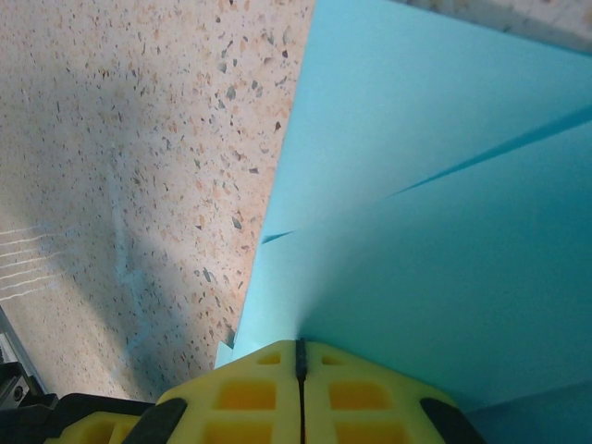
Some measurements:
How long is a straight line from the fingertips to the light-blue paper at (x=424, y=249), in centimeters?
It's 4.6 cm.
